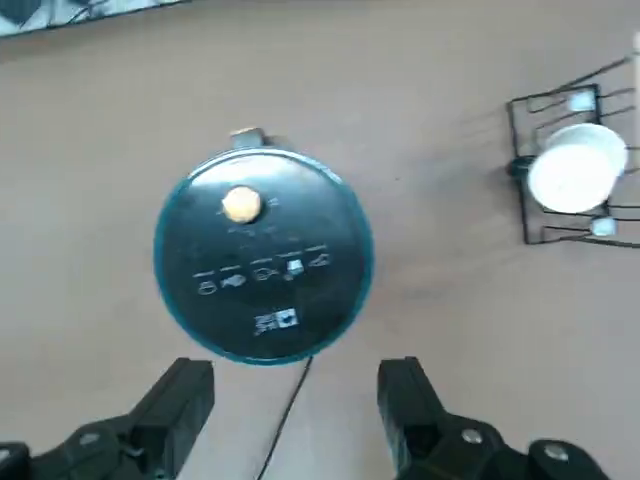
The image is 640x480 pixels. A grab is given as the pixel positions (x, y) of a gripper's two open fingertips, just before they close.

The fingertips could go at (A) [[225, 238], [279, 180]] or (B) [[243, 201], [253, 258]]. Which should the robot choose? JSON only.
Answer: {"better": "A", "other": "finger_hits_object"}

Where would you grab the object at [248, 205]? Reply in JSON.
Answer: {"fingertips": [[244, 175], [249, 233]]}

